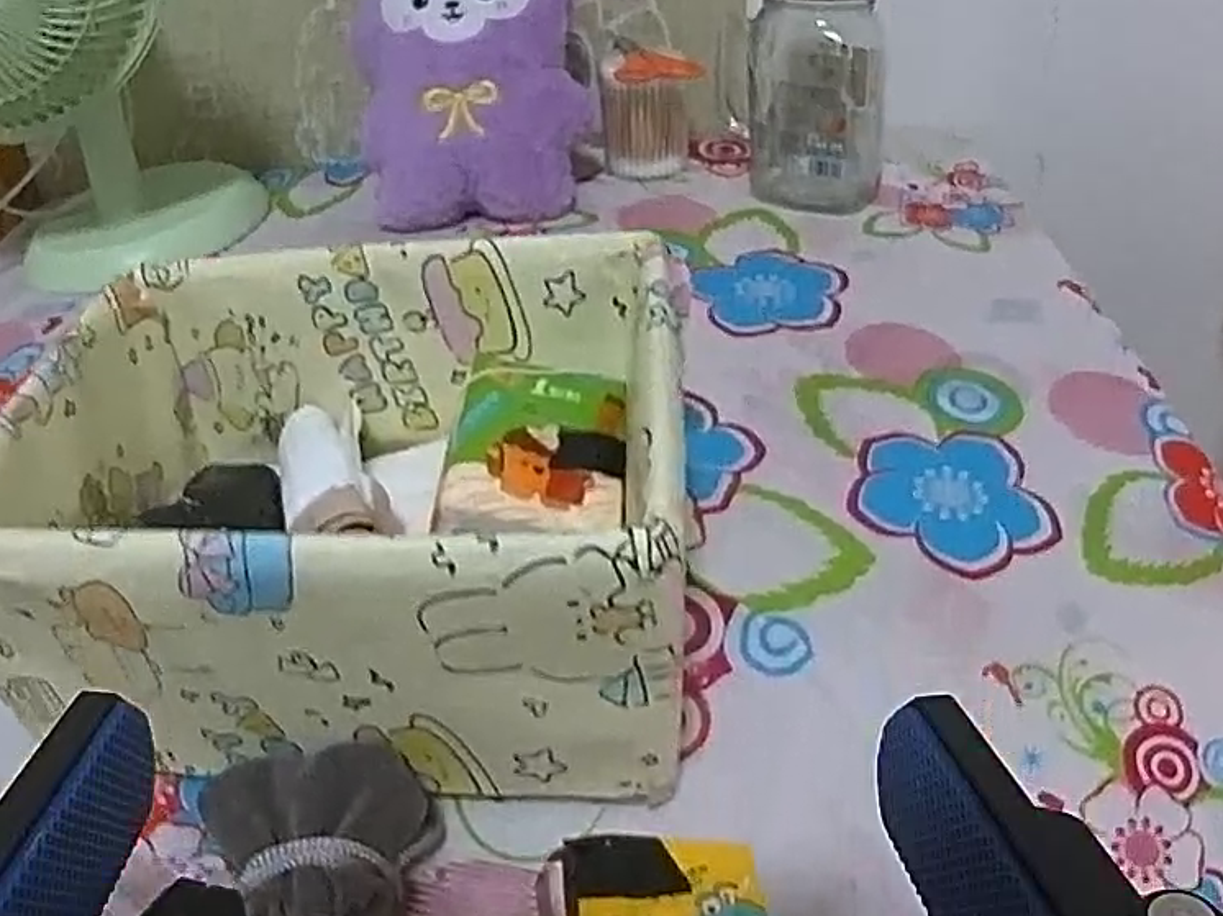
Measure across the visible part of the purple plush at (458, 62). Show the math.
Physical size ≈ 12.1 cm
Edge pixels: (362, 73), (563, 52)
Size in pixels = √((563 − 362)² + (73 − 52)²) = 202 px
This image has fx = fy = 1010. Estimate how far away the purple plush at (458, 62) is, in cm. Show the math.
Distance from the camera = focal length × physical size ÷ size in pixels = 1010 × 12.1 ÷ 202 = 60.5 cm
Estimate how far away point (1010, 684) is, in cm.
27.3
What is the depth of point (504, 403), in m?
0.311
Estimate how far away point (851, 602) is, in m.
0.311
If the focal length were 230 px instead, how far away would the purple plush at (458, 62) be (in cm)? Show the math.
Distance from the camera = focal length × physical size ÷ size in pixels = 230 × 12.1 ÷ 202 = 13.8 cm
